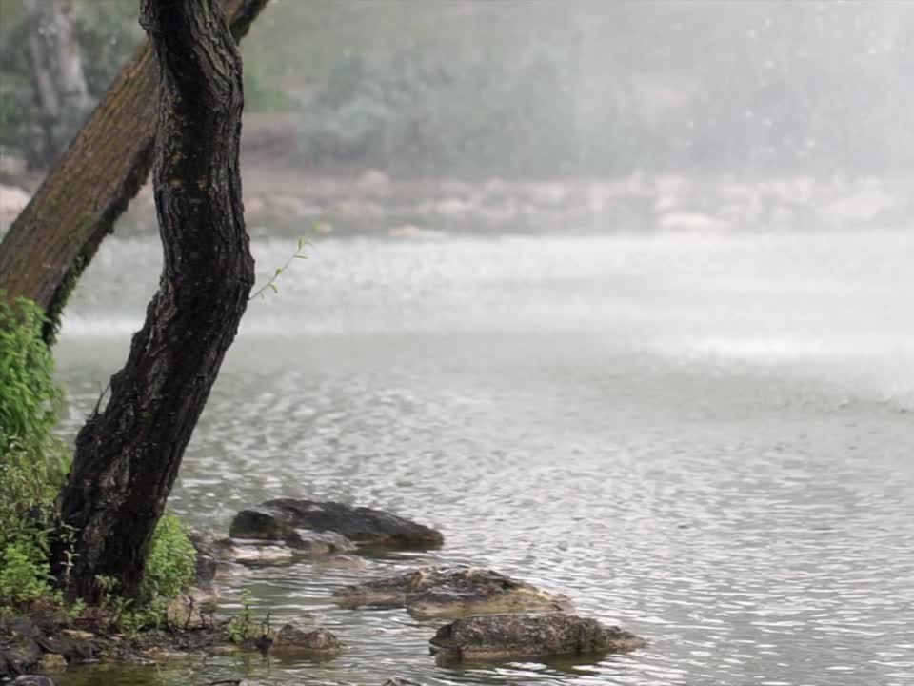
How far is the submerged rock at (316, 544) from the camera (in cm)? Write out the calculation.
Edges: (283, 540), (357, 548)
Physical span ≈ 35.3 cm
Span in pixels = √((357 − 283)² + (548 − 540)²) = 74 px
Focal length ≈ 3820 px
Distance from the camera = focal length × physical span ÷ span in pixels = 3820 × 35.3 ÷ 74 = 1822.2 cm
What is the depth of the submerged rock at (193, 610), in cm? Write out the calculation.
Edges: (165, 608), (217, 607)
Physical span ≈ 19.4 cm
Span in pixels = √((217 − 165)² + (608 − 607)²) = 52 px
Distance from the camera = focal length × physical span ÷ span in pixels = 3820 × 19.4 ÷ 52 = 1425.2 cm
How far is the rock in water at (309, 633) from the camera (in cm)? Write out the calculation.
Edges: (270, 644), (343, 644)
Physical span ≈ 26.6 cm
Span in pixels = 343 − 270 = 73 px
Distance from the camera = focal length × physical span ÷ span in pixels = 3820 × 26.6 ÷ 73 = 1391.9 cm
